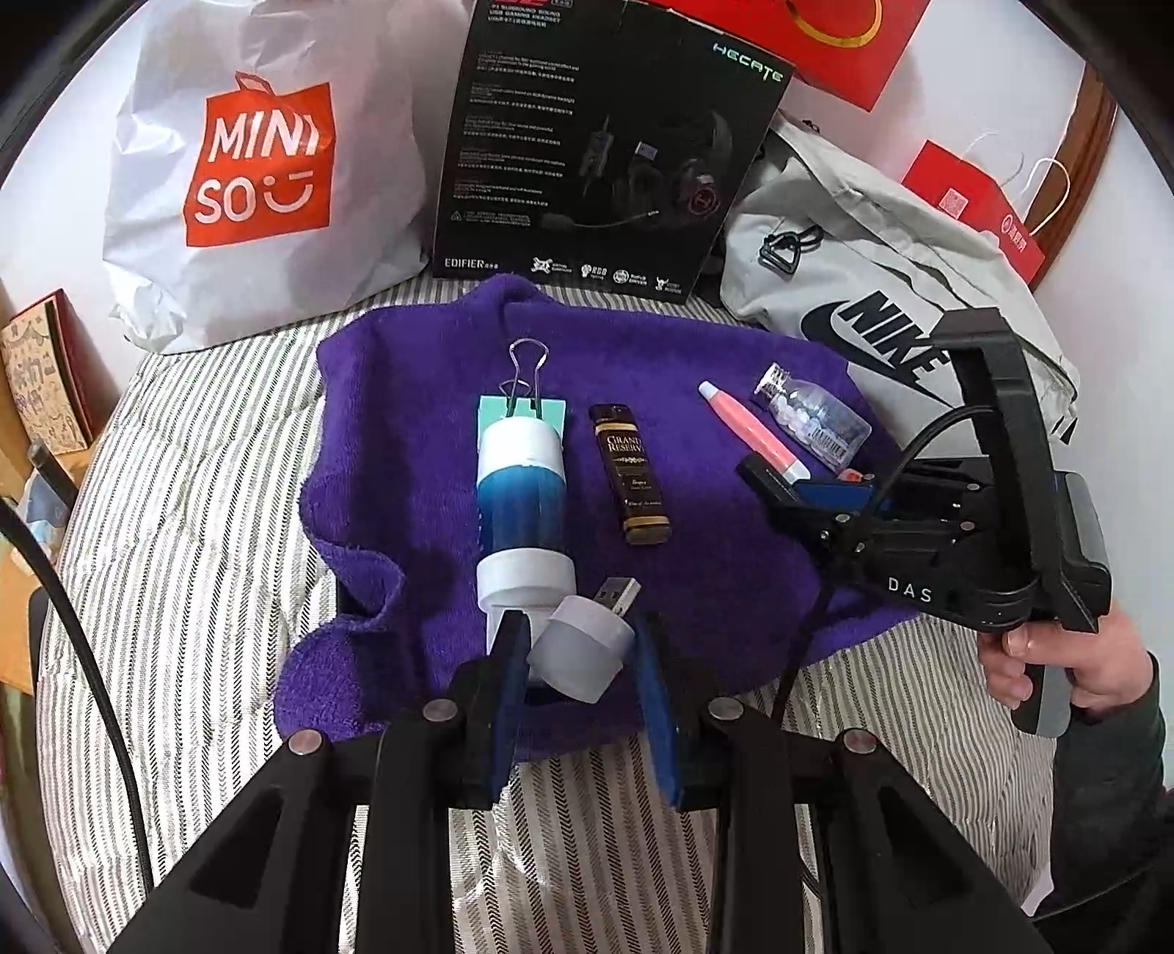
For a two-finger grasp, how wide is the white USB night light near (582, 645) (metres)?
Answer:
about 0.021 metres
Of the brown Grand Reserve bottle near (629, 474) and the blue-and-white tube near (523, 506), which one is farther from the camera?
Answer:
the brown Grand Reserve bottle
Which sits further from the lens, the black Edifier headset box near (610, 139) or the white USB night light near (582, 645)?
Answer:
the black Edifier headset box
Could you estimate how far the purple towel near (734, 572) is from the camera (metres)?
Answer:
about 0.203 metres
